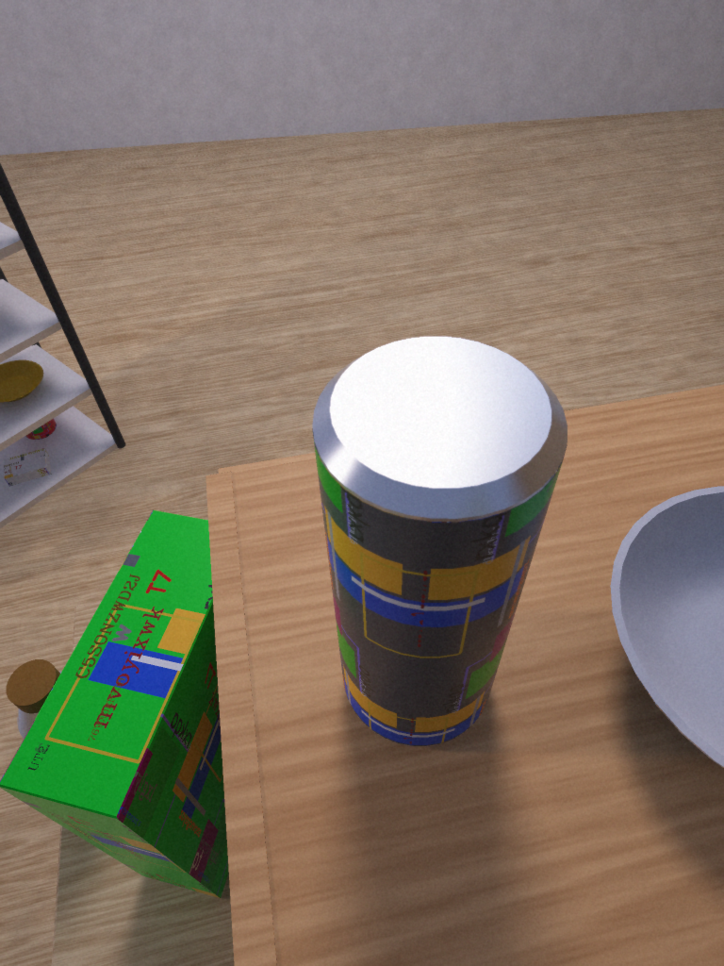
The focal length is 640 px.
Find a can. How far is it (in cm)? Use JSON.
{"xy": [431, 524], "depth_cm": 11.9}
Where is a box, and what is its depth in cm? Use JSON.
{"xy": [139, 719], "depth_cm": 29.9}
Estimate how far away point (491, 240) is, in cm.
216.1
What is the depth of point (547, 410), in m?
0.129
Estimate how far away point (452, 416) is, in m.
0.129
